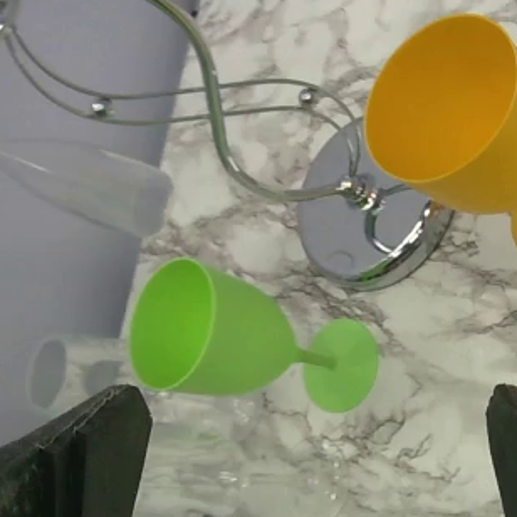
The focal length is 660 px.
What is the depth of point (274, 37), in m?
0.671
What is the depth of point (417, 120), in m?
0.341
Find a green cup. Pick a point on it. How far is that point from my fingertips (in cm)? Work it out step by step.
Where the fingertips would meet: pixel (313, 403), depth ≈ 14.9 cm
Green cup: pixel (190, 313), depth ≈ 43.4 cm
Forward = object depth − fingertip depth = 43.4 − 14.9 = 28.5 cm
Right of the fingertips ≈ -9.2 cm
Down from the fingertips ≈ -2.2 cm
Straight-line distance = √(forward² + right² + down²) = √(28.5² + (-9.2)² + (-2.2)²) = 30.0 cm
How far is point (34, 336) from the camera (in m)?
0.711
